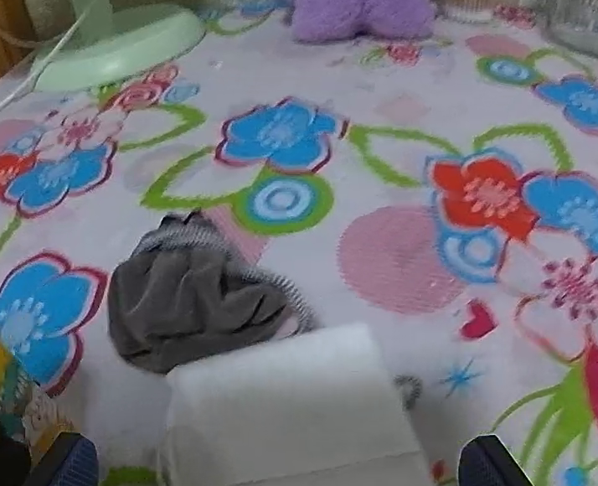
The z-distance from the camera to the point at (x=555, y=343) is 178 millimeters.
Of the point at (x=317, y=306) and the point at (x=456, y=457), the shallower in depth is the point at (x=456, y=457).
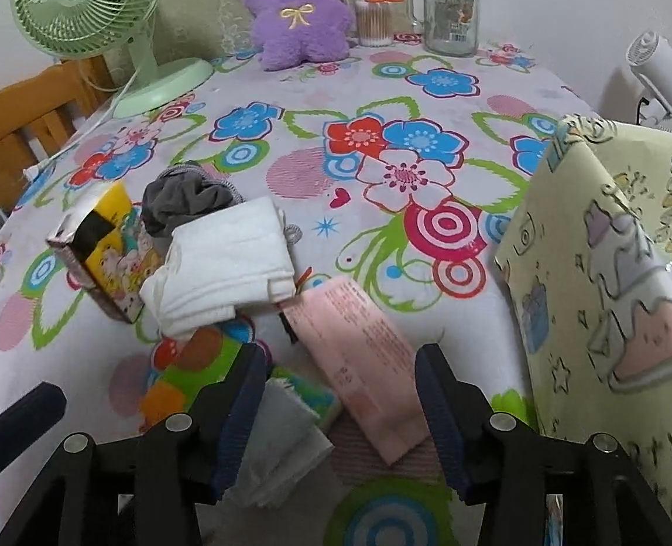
The z-distance from the camera to the point at (x=468, y=179) is 240 millimeters.
Of the point at (x=599, y=325) and the point at (x=95, y=85), the shallower in depth is the point at (x=599, y=325).
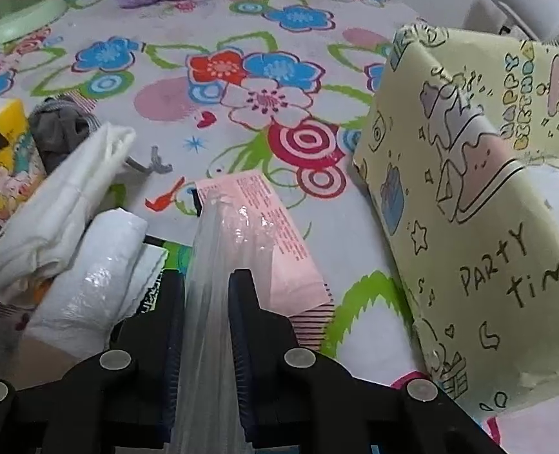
The z-distance from the camera to the point at (x=331, y=365) is 82 millimeters.
Of the point at (x=436, y=67) and the point at (x=258, y=166), the shallower in depth is the point at (x=436, y=67).
